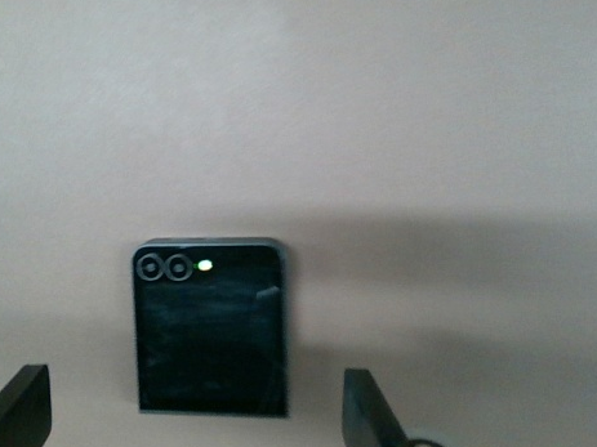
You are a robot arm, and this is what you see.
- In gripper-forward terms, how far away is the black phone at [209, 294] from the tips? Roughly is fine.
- 3 in.
